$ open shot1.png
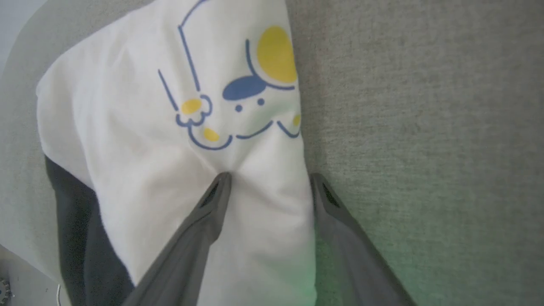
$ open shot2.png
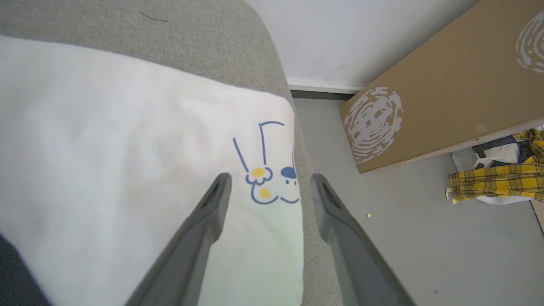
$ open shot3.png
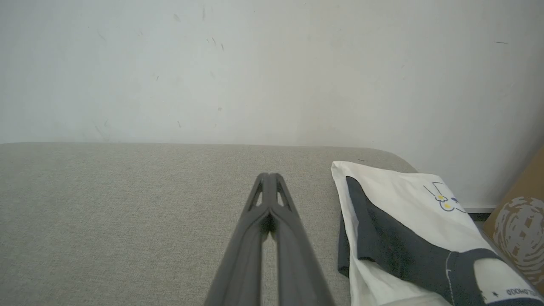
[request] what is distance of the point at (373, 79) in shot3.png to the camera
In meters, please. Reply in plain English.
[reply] The point at (373, 79) in shot3.png sits 0.499 metres from the camera.
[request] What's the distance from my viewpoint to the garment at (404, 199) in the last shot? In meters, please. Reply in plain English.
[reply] Relative to the camera, the garment at (404, 199) in the last shot sits at a depth of 0.270 metres.
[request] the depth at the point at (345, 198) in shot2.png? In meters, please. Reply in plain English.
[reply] Seen from the camera, the point at (345, 198) in shot2.png lies at a depth of 0.621 metres.
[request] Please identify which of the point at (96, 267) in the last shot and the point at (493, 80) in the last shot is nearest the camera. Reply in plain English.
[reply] Of the point at (96, 267) in the last shot and the point at (493, 80) in the last shot, the lower depth value goes to the point at (96, 267) in the last shot.
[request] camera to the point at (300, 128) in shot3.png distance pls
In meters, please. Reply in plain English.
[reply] The point at (300, 128) in shot3.png sits 0.576 metres from the camera.
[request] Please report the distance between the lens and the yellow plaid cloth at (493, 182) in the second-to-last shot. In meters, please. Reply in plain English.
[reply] The distance between the lens and the yellow plaid cloth at (493, 182) in the second-to-last shot is 0.741 metres.
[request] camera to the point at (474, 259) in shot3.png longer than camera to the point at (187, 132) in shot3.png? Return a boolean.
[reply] false
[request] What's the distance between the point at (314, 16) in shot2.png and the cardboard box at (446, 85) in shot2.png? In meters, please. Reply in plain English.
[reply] The Euclidean distance from the point at (314, 16) in shot2.png to the cardboard box at (446, 85) in shot2.png measures 0.335 metres.
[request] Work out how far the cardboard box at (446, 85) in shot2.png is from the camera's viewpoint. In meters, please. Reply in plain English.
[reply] The cardboard box at (446, 85) in shot2.png lies at roughly 0.457 metres from the camera.
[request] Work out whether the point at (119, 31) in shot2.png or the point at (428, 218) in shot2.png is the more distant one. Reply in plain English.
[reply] Between the point at (119, 31) in shot2.png and the point at (428, 218) in shot2.png, the more distant from the lens is the point at (428, 218) in shot2.png.
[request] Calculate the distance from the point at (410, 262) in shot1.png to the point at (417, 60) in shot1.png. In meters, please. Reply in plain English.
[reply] The vector from the point at (410, 262) in shot1.png to the point at (417, 60) in shot1.png has a length of 0.083 metres.
